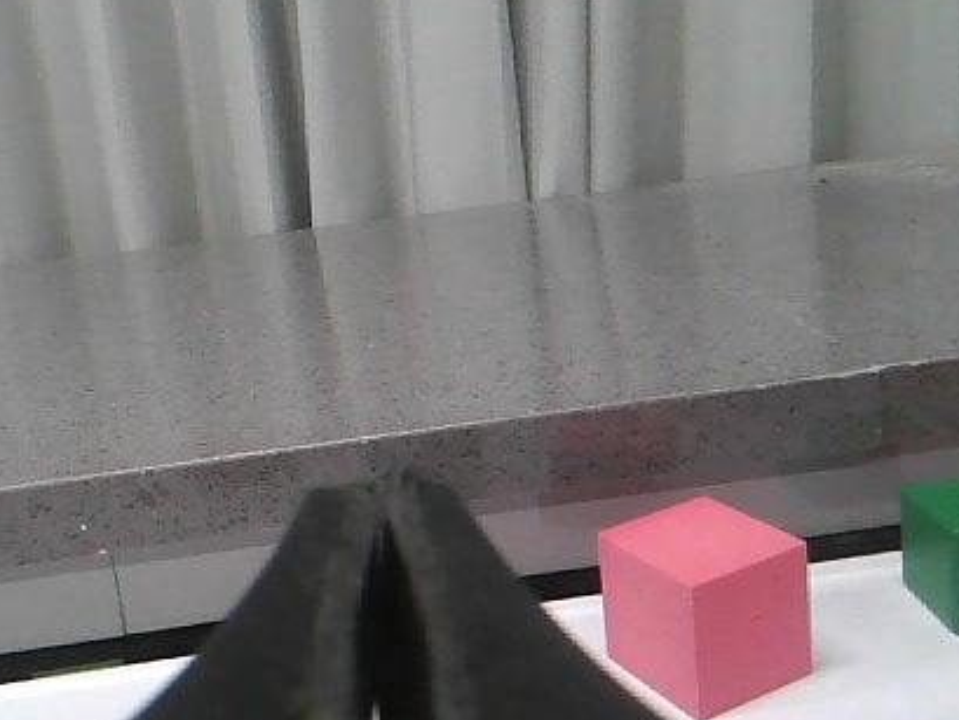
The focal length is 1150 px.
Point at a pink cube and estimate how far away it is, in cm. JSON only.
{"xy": [706, 580], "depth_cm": 45.4}
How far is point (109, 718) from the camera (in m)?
0.521
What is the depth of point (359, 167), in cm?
119.4
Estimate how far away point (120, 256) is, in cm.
116.6
